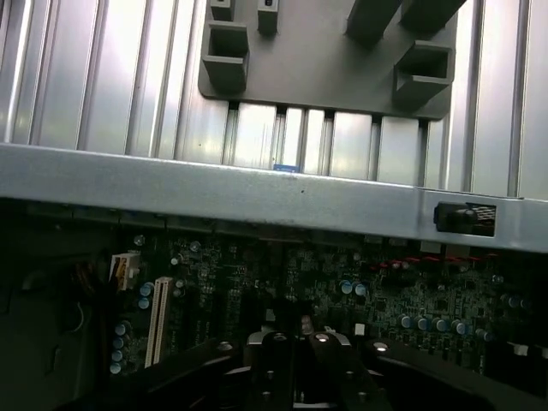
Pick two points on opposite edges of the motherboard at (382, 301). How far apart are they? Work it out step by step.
Physical size ≈ 30.8 cm
Edges: (117, 304), (528, 300)
Size in pixels = sqrt((528 - 117)^2 + (304 - 300)^2) = 411 px
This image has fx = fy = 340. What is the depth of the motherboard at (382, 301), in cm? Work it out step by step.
Depth = focal length * physical size / size in pixels = 340 * 30.8 / 411 = 25.5 cm
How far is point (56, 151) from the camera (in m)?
0.10
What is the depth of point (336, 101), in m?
0.28
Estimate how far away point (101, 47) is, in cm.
28.0
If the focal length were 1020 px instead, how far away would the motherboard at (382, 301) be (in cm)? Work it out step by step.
Depth = focal length * physical size / size in pixels = 1020 * 30.8 / 411 = 76.4 cm
